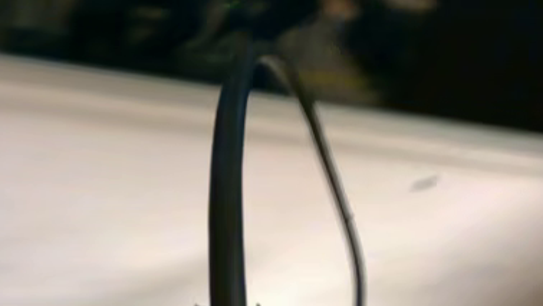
Question: From the viewpoint of this shot, is the spot at x=522, y=203 under 1400 mm away? Yes or no?
Answer: yes

Question: Need depth of the spot at x=13, y=280 from the camera. [millimeters]
Answer: about 545 mm

Question: From where the camera is, is the spot at x=477, y=96 the more distant one compared to the spot at x=184, y=85? Yes or no?
Answer: yes

Question: Tell me how far it is between the spot at x=13, y=280 and the spot at x=184, y=85. [millimeters]
Answer: about 323 mm

